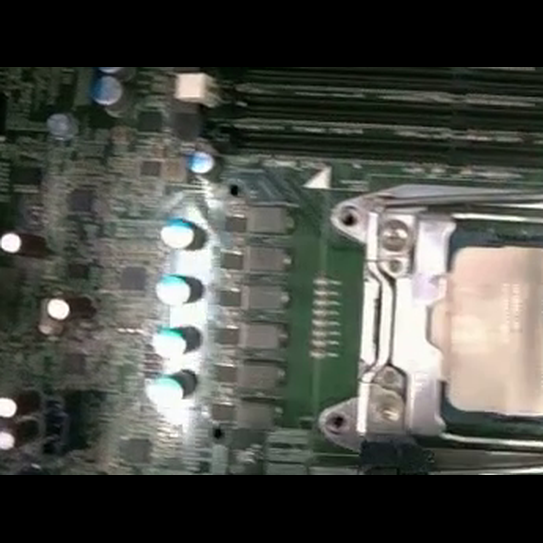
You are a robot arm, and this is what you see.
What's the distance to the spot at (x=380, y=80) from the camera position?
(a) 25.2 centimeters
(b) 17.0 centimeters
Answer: b
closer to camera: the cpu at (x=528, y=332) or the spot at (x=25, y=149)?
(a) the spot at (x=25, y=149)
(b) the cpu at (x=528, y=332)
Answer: b
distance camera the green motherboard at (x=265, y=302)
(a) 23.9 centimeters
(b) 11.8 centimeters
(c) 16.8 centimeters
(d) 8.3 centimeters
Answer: c
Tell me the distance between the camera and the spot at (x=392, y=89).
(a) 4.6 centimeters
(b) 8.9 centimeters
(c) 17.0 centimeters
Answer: c
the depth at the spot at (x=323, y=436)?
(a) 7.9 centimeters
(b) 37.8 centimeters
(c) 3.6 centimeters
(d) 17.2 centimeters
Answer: d
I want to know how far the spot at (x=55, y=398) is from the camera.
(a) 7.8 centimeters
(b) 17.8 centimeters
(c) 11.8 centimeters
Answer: b
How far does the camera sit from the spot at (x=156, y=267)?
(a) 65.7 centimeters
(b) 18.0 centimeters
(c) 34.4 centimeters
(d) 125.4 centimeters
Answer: b
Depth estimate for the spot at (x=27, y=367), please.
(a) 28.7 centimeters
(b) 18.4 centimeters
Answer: b
